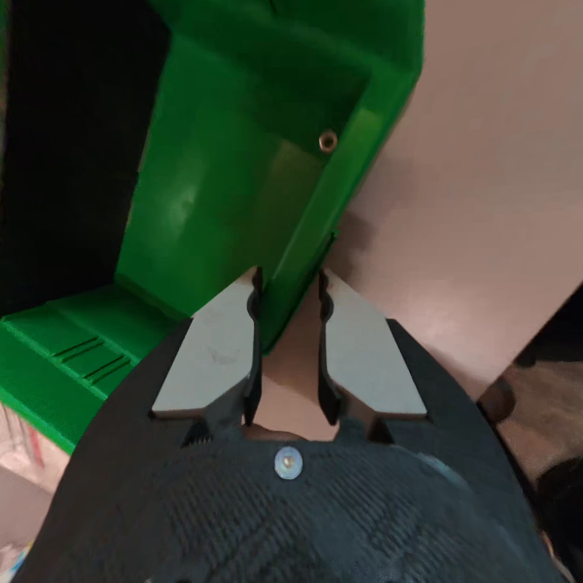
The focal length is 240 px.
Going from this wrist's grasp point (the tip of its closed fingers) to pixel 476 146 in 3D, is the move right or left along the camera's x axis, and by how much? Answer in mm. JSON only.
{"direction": "right", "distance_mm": 97}

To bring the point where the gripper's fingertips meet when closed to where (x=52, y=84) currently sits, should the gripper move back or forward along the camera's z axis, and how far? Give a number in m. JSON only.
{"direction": "back", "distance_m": 0.037}

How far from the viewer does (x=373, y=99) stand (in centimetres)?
9.2

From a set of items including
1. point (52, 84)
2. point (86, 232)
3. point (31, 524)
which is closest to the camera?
point (52, 84)

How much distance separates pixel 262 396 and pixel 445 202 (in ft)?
0.625

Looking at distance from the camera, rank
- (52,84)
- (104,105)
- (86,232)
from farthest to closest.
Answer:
(86,232)
(104,105)
(52,84)

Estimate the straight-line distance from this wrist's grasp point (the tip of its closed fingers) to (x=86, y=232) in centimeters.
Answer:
14.2

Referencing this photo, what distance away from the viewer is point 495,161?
126 mm

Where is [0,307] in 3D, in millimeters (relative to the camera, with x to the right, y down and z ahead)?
(-171, 9, 144)

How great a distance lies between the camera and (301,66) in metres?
0.115

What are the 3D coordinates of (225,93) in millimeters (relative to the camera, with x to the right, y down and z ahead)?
(-40, -122, 150)

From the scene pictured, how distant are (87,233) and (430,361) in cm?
21.4

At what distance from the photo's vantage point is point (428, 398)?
0.066 m

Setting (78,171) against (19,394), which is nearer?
(19,394)

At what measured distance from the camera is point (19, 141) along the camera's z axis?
0.385 ft

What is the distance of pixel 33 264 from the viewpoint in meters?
0.148

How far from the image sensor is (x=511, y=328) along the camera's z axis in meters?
0.142

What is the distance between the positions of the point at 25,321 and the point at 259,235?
0.154 metres

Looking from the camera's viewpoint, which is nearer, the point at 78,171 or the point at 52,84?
the point at 52,84

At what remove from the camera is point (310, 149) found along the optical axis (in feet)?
0.476

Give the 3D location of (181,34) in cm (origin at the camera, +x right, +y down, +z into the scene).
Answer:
(-6.6, -15.4, 14.6)

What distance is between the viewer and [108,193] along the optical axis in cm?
16.7

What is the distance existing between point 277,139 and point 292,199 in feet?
0.118

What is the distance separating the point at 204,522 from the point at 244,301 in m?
0.070

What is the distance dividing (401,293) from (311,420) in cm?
12.4

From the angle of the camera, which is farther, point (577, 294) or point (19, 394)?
point (577, 294)

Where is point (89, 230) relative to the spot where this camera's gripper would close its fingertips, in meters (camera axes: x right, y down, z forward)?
(-0.138, -0.028, 0.016)
